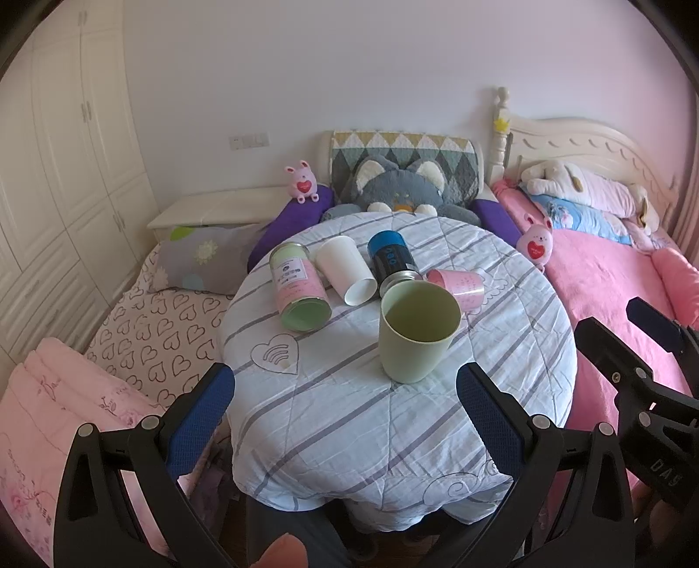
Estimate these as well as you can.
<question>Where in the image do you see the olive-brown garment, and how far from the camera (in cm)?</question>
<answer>I can't answer that: there isn't an olive-brown garment in the photo.</answer>
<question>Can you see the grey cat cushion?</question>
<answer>Yep</answer>
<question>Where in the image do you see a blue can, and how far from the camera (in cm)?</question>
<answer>(391, 261), 36.7 cm</answer>
